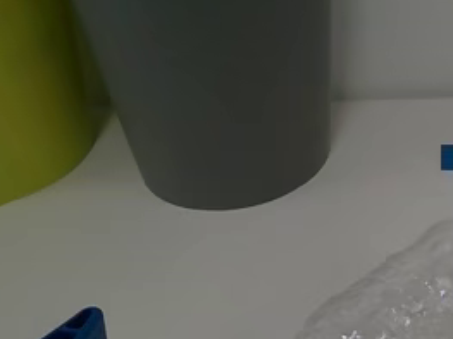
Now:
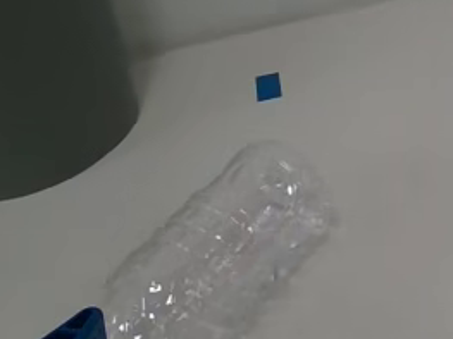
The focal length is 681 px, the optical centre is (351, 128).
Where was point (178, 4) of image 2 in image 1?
[379, 59]
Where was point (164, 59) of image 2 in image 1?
[355, 107]
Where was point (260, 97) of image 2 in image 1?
[444, 166]
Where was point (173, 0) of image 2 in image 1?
[375, 55]
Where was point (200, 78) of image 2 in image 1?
[388, 133]
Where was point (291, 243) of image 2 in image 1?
out of view
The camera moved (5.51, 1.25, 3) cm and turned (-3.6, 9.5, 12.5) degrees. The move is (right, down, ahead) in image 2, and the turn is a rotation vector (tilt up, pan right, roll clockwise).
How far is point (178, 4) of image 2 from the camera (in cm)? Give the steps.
Match in image 1: (379, 59)
Lens distortion: small
Without the rotation = (379, 59) rotated by (3.6, -9.5, -12.5) degrees = (246, 23)
Shift in x = 246 - 178 = 68 px
Pixels from centre = 246 - 351 = -105 px
Depth = (focal length * move right - pixels from centre * move ahead) / shift = (681 * 5.51 - (-105) * 3) / 68 = (3752.31 - (-315)) / 68 = 4067.31 / 68 = 59.8 cm
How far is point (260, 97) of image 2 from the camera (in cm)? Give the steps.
Match in image 1: (444, 166)
Lens distortion: small
Without the rotation = (444, 166) rotated by (3.6, -9.5, -12.5) degrees = (333, 115)
Shift in x = 333 - 260 = 73 px
Pixels from centre = 333 - 351 = -18 px
Depth = (focal length * move right - pixels from centre * move ahead) / shift = (681 * 5.51 - (-18) * 3) / 73 = (3752.31 - (-54)) / 73 = 3806.31 / 73 = 52.1 cm
